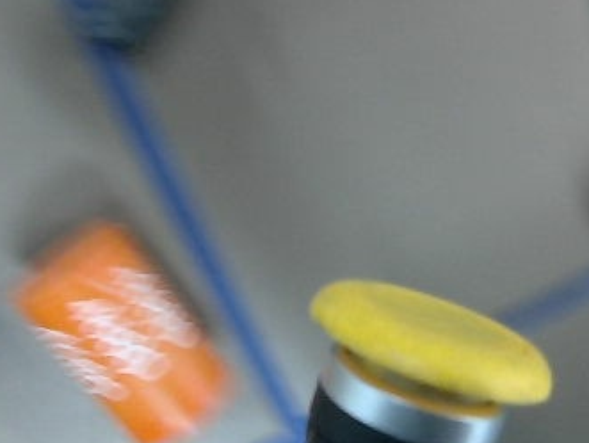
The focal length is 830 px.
(1) Please tell me the depth of the surface at (566, 346) as seen from the camera.
Solution: 396 mm
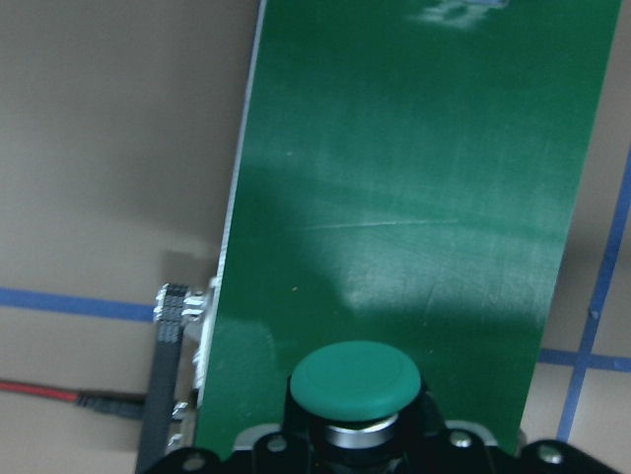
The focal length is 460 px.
(2) Please tell me the depth of the surface at (325, 260) as seen from the camera.
Solution: 191 mm
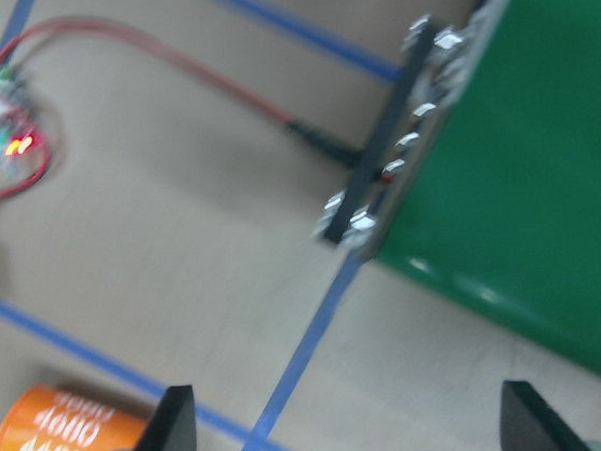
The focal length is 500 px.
(3) Please tell me the depth of the surface at (424, 196) as seen from the camera.
Solution: 217 mm
